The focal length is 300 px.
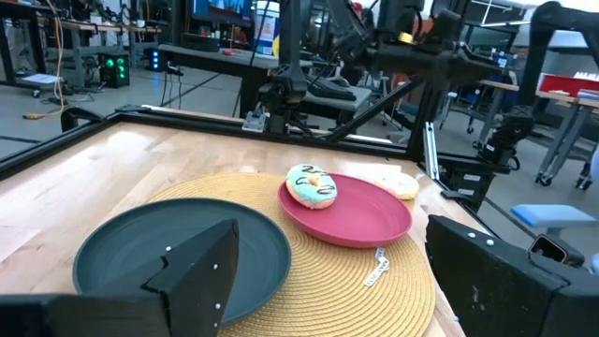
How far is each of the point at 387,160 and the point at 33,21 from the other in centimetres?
452.5

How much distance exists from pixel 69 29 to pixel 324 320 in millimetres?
4533

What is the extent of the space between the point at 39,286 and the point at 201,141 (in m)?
0.44

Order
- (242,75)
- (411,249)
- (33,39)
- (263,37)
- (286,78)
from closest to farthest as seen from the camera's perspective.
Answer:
1. (411,249)
2. (286,78)
3. (242,75)
4. (263,37)
5. (33,39)

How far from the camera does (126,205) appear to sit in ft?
1.31

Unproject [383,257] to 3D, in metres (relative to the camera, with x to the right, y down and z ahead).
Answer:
(0.103, 0.109, 0.381)

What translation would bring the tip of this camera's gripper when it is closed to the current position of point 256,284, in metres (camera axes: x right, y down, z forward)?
(-0.054, 0.091, 0.187)

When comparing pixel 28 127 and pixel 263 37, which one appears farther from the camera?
pixel 28 127

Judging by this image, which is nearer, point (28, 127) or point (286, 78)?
point (286, 78)

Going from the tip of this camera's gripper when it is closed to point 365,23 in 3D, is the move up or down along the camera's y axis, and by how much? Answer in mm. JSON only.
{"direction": "up", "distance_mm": 295}

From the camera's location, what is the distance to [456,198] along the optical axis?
0.60 meters

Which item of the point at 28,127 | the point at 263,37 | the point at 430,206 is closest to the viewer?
the point at 430,206

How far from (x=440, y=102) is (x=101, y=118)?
0.78m

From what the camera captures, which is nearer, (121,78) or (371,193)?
(371,193)

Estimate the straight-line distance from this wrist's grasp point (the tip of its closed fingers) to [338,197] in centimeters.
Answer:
40.1

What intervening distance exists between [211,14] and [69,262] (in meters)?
1.15

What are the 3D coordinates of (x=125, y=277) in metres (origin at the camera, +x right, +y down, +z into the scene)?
(-0.038, 0.023, 0.064)

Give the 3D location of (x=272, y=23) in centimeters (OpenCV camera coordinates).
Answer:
(-11.7, -59.2, 120.9)

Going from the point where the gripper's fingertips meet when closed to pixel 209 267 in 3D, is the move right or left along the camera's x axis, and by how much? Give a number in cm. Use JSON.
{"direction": "left", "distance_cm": 3.4}

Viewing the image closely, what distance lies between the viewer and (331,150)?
762 millimetres

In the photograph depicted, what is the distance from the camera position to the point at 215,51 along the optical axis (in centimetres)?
116.3

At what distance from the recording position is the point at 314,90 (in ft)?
3.52

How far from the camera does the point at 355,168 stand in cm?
66.6

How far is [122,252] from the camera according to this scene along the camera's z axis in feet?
0.98

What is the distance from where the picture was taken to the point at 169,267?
0.224 ft

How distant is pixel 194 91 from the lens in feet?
12.49

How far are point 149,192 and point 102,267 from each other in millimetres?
179
